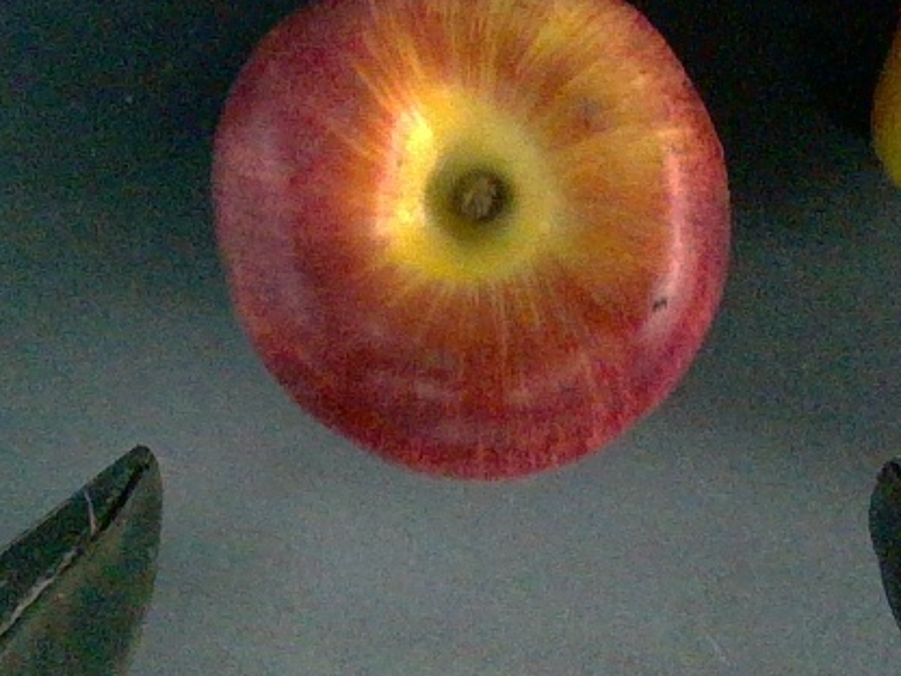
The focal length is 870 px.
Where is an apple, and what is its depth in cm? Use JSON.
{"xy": [471, 183], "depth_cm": 11.2}
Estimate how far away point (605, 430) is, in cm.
11.4
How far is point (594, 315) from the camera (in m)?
0.11
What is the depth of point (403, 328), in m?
0.11
